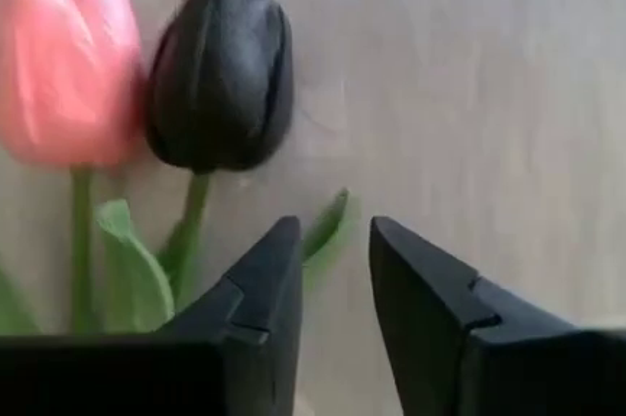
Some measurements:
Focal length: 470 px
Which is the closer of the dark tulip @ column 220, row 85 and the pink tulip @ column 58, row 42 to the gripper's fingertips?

dark tulip

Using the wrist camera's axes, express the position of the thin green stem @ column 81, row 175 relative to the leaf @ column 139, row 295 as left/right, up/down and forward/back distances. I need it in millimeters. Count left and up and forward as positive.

15, 29, 3

